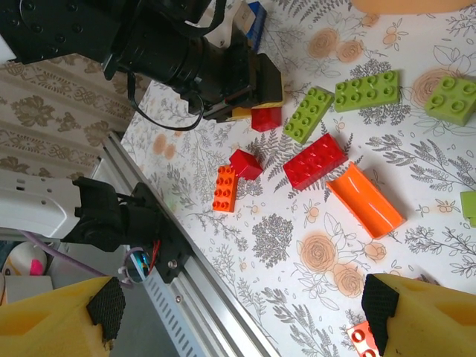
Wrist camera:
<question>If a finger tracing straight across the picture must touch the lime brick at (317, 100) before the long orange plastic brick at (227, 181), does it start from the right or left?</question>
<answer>Right.</answer>
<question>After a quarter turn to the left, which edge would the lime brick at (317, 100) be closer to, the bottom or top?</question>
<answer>Top.</answer>
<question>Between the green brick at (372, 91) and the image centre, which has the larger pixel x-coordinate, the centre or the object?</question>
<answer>The object.</answer>
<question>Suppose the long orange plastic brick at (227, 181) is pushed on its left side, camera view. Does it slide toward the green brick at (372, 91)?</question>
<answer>Yes.</answer>
